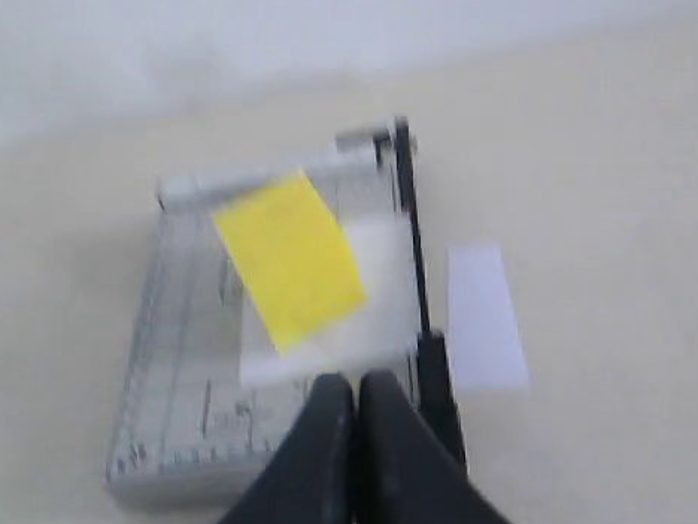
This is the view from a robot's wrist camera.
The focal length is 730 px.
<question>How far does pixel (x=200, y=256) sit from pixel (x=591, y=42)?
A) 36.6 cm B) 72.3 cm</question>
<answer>A</answer>
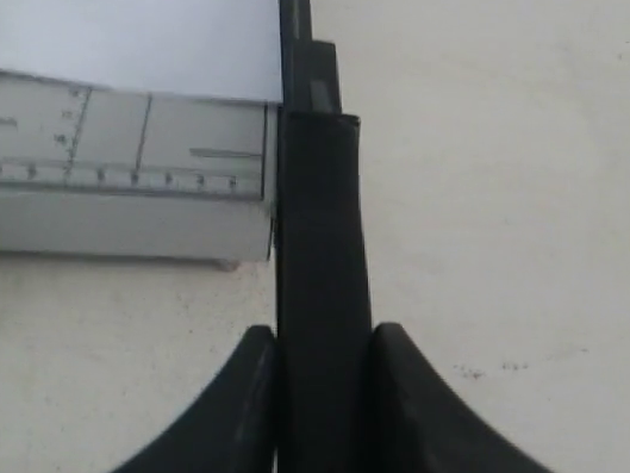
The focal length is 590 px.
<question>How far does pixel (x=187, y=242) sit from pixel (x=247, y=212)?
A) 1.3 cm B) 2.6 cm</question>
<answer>B</answer>
